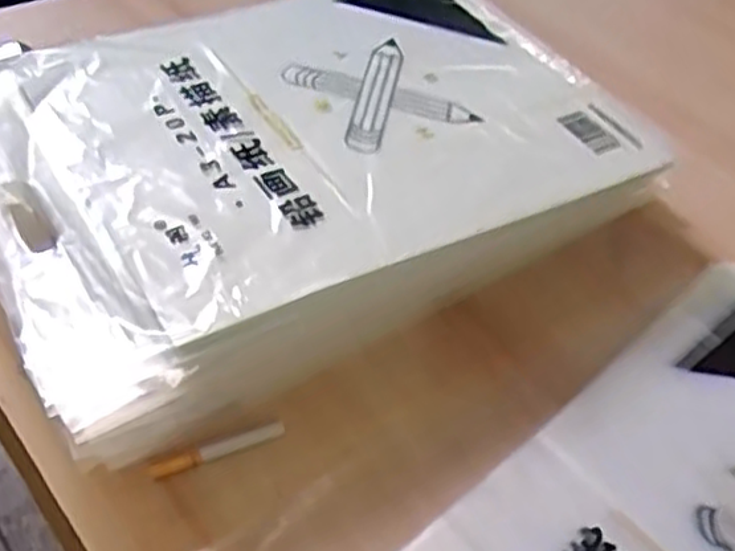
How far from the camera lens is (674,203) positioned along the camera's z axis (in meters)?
0.737

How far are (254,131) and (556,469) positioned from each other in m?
0.298

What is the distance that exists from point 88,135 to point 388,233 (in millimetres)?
216

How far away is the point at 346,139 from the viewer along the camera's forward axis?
0.602 metres

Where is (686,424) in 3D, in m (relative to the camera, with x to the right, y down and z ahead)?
(0.210, 0.098, 0.576)

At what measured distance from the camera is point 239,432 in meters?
0.502

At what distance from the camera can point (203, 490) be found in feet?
1.574

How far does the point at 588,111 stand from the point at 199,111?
307mm

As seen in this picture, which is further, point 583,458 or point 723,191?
point 723,191

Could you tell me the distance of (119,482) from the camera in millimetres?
466

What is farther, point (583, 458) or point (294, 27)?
point (294, 27)

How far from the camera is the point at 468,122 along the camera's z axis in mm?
641

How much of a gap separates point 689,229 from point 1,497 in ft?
3.373

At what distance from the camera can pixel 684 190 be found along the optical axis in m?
0.756

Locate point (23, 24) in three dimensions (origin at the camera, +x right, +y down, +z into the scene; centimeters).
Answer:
(-32.4, -23.6, 76.5)

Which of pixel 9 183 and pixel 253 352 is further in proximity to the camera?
pixel 9 183

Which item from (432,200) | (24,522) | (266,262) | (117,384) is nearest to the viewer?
(117,384)

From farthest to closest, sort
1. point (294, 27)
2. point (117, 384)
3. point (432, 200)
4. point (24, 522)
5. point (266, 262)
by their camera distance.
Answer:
point (24, 522) → point (294, 27) → point (432, 200) → point (266, 262) → point (117, 384)

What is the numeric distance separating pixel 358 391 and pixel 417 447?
0.168ft

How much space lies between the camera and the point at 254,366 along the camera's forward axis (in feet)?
1.602

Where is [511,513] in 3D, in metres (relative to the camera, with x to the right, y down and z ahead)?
(0.083, 0.138, 0.500)

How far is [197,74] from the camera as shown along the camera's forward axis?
0.616m

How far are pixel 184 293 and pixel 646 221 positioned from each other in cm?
40.8
